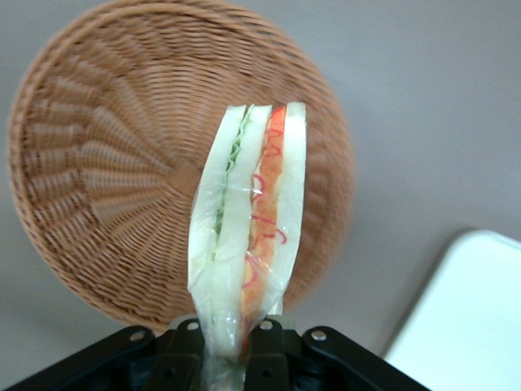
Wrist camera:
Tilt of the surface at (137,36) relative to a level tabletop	64°
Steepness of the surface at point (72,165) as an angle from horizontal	56°
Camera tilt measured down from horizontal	77°
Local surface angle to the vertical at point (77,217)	31°
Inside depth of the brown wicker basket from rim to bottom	48 mm
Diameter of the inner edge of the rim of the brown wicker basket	268 mm
